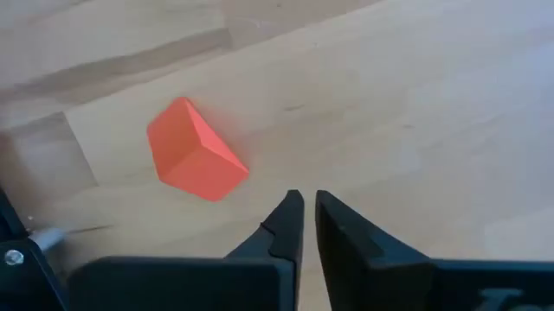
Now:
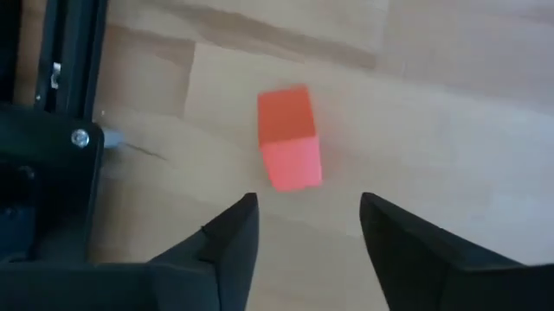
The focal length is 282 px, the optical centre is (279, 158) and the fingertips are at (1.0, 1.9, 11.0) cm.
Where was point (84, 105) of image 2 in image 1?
[8, 224]
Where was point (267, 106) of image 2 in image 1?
[157, 135]
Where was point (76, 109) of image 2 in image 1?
[3, 230]
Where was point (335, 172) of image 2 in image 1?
[255, 157]
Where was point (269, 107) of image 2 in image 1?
[158, 135]
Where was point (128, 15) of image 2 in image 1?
out of view
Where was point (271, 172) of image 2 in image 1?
[193, 191]
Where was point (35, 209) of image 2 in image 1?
out of view
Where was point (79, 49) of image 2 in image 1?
out of view
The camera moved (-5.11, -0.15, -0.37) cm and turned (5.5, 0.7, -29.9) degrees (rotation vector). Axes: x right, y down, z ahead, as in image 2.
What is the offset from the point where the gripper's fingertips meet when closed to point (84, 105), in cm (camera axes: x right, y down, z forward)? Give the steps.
In image 1: (8, 224)
Lens distortion: small
With the camera's turn undone = (8, 224) rotated by (-5.5, -0.7, 29.9) degrees = (-3, 104)
Shift in x = -3 − 84 = -87 px
Pixels from centre = -3 − 279 = -282 px
Depth = (focal length × move right − pixels from centre × move ahead) ÷ shift = (282 × (-5.11) − (-282) × (-0.37)) ÷ (-87) = (-1441.02 − 104.34) ÷ (-87) = -1545.36 ÷ (-87) = 17.8 cm
Right of the camera ≈ -12.5 cm
Down from the camera ≈ -3.3 cm
Offset = (right, down, depth) − fingertips = (-12.5, -3.3, 17.8) − (1.0, 1.9, 11.0) = (-13.5, -5.2, 6.8) cm
Between the fingers? no
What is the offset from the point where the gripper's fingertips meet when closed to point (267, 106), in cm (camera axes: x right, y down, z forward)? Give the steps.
In image 1: (157, 135)
Lens distortion: small
With the camera's turn undone = (157, 135) rotated by (-5.5, -0.7, 29.9) degrees = (175, 103)
Shift in x = 175 − 267 = -92 px
Pixels from centre = 175 − 279 = -104 px
Depth = (focal length × move right − pixels from centre × move ahead) ÷ shift = (282 × (-5.11) − (-104) × (-0.37)) ÷ (-92) = (-1441.02 − 38.48) ÷ (-92) = -1479.5 ÷ (-92) = 16.1 cm
Right of the camera = (x − centre x) × depth ÷ focal length = (267 − 279) × 16.1 ÷ 282 = -0.7 cm
Down from the camera = (y − centre y) × depth ÷ focal length = (106 − 158) × 16.1 ÷ 282 = -3.0 cm
Offset = (right, down, depth) − fingertips = (-0.7, -3.0, 16.1) − (1.0, 1.9, 11.0) = (-1.7, -4.9, 5.1) cm
Between the fingers? no
